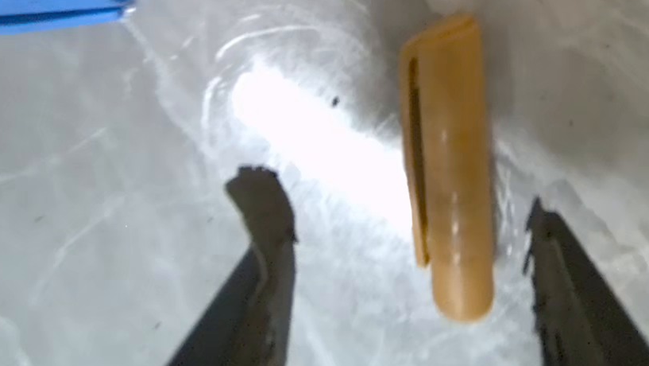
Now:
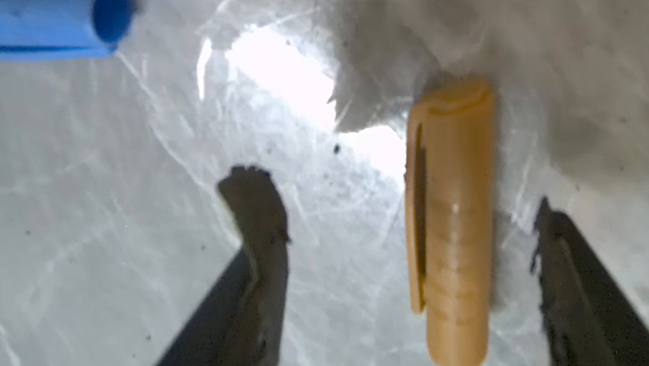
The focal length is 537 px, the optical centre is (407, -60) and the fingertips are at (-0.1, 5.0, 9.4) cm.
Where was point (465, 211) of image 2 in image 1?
[457, 137]
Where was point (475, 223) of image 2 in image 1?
[469, 150]
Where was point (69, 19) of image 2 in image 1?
out of view
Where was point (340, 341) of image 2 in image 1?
[348, 313]
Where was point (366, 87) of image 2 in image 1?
[360, 35]
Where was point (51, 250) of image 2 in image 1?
[61, 236]
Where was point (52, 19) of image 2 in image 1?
out of view
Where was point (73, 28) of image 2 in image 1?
out of view
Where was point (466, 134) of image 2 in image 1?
[450, 57]
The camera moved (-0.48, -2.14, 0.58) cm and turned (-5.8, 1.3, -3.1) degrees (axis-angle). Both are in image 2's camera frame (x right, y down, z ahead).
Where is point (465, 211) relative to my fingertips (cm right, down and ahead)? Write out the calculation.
Match in image 1: (457, 137)
Lens distortion: small
With the camera's turn undone = (457, 137) rotated by (5.8, -1.3, 3.1) degrees = (434, 79)
Disparity in y = 79 - 211 = -132 px
Pixels from centre = 79 - (-60) = 139 px
Depth = (focal length * move down - pixels from centre * move ahead) / disparity = (537 * (-2.14) - 139 * 0.58) / (-132) = (-1149.18 - 80.62) / (-132) = -1229.8 / (-132) = 9.3 cm
Right of the camera ≈ 1.0 cm
Down from the camera ≈ 4.4 cm
Offset = (right, down, depth) - fingertips = (1.0, 4.4, 9.3) - (-0.1, 5.0, 9.4) = (1.1, -0.6, -0.1) cm
Would closing now pinch that exact spot? yes
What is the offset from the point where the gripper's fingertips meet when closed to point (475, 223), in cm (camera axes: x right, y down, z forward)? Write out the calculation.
Match in image 1: (469, 150)
Lens distortion: small
With the camera's turn undone = (469, 150) rotated by (5.8, -1.3, 3.1) degrees = (445, 92)
Disparity in y = 92 - 223 = -131 px
Pixels from centre = 92 - (-60) = 152 px
Depth = (focal length * move down - pixels from centre * move ahead) / disparity = (537 * (-2.14) - 152 * 0.58) / (-131) = (-1149.18 - 88.16) / (-131) = -1237.34 / (-131) = 9.4 cm
Right of the camera ≈ 1.2 cm
Down from the camera ≈ 4.7 cm
Offset = (right, down, depth) - fingertips = (1.2, 4.7, 9.4) - (-0.1, 5.0, 9.4) = (1.3, -0.3, 0.0) cm
Would closing now pinch that exact spot? yes
